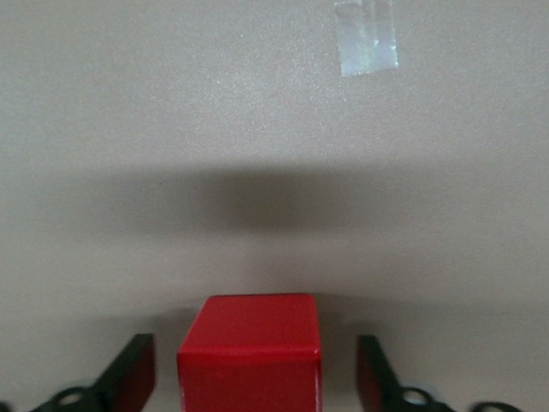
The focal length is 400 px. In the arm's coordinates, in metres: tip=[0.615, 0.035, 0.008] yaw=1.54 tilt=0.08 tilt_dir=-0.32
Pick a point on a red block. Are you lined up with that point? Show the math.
Red block: at (249, 355)
Going straight down, the gripper lands at: (255, 348)
Error right in the image ≈ 0.001 m
Error up in the image ≈ 0.014 m
Image right, in the arm's axes = (cos(yaw), sin(yaw)) = (cos(1.54), sin(1.54)) = (0.031, 1.000)
Image up, in the arm's axes = (-sin(yaw), cos(yaw)) = (-1.000, 0.031)
Move = error right × image right + error up × image up = 0.001 × (0.031, 1.000) + 0.014 × (-1.000, 0.031) = (-0.014, 0.001) m
New position = tip + move = (0.615, 0.035) + (-0.014, 0.001) = (0.601, 0.036) m
Distance to move = √((-0.014)² + 0.001²) = 0.014 m
Lined up (within 0.02 m)? 0.014 < 0.02, so yes
